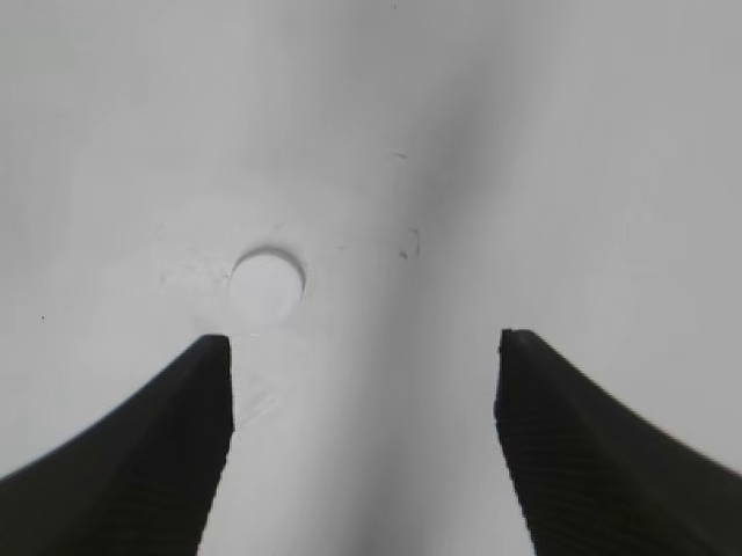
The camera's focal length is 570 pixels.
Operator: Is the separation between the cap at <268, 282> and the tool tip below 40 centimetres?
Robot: yes
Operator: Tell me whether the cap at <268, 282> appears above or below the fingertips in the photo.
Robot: above
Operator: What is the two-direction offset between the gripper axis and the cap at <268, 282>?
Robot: left by 5.1 centimetres, down by 6.6 centimetres
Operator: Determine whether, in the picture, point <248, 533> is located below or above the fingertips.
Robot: below
